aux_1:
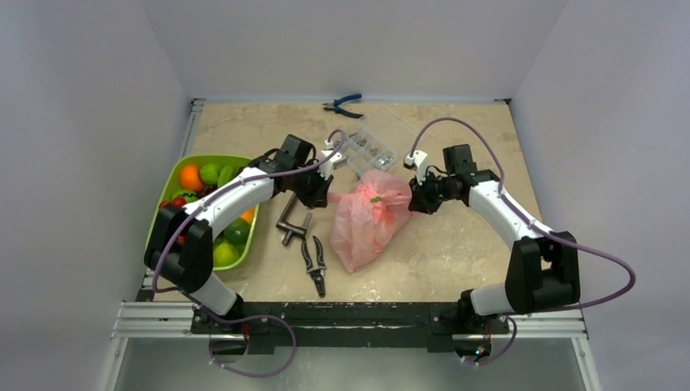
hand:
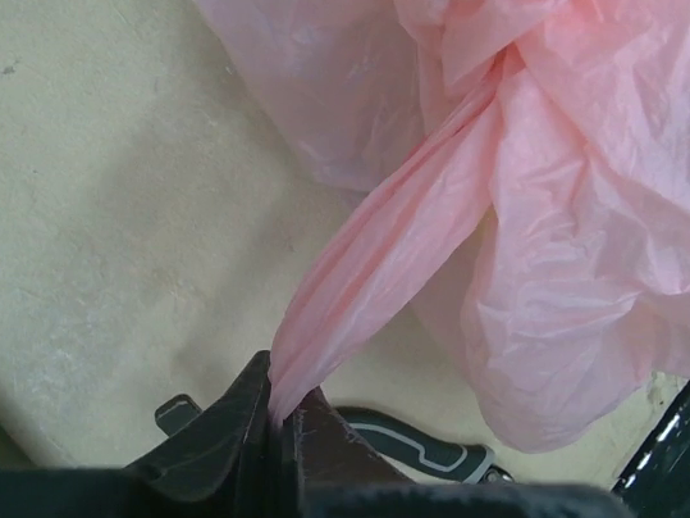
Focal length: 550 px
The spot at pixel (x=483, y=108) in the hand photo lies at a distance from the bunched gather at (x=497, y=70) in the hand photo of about 1 centimetre.
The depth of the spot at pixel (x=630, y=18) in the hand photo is 12 centimetres.
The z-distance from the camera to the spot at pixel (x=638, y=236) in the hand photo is 14 centimetres.
